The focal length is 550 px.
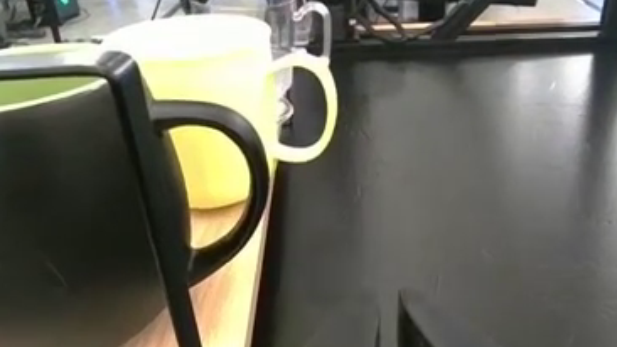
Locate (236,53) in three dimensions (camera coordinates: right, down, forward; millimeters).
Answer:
(-34, -58, 274)

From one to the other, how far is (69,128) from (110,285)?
5.5 cm

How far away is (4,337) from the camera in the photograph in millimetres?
183

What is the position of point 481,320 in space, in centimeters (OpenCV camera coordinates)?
(9.1, 7.7, 27.6)

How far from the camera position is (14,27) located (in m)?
3.97

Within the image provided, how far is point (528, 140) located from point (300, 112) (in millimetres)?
218

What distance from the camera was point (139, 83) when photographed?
103 mm

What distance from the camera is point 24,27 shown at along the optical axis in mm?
3951

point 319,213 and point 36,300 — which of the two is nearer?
point 36,300

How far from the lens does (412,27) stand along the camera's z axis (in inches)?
29.43

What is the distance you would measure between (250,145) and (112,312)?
7.8cm

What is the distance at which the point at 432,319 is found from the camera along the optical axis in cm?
8.6

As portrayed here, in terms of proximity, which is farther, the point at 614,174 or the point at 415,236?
the point at 614,174

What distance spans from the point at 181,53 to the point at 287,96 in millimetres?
321

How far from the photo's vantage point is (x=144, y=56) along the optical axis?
262mm

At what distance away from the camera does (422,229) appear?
0.36m

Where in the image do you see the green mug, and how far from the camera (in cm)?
(16, 216), 16.5 cm

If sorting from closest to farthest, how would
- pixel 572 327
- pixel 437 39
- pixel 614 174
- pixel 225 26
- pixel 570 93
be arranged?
pixel 572 327, pixel 225 26, pixel 614 174, pixel 570 93, pixel 437 39
